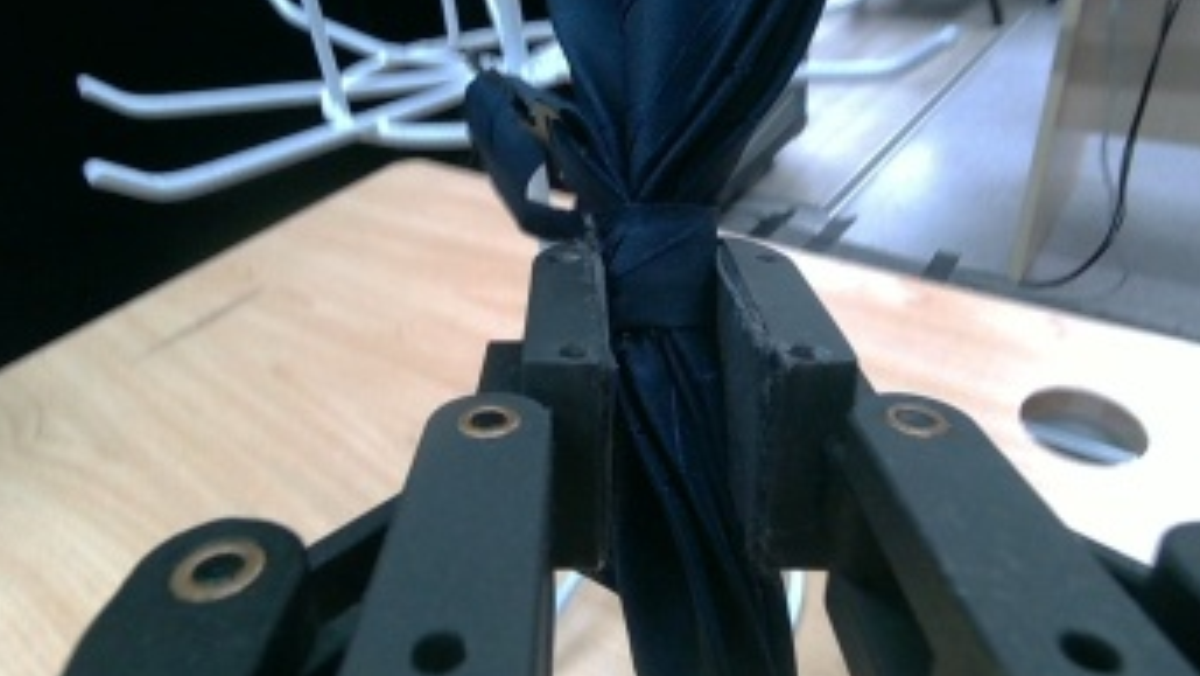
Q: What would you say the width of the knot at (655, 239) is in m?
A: 0.014
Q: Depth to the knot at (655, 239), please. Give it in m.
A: 0.100
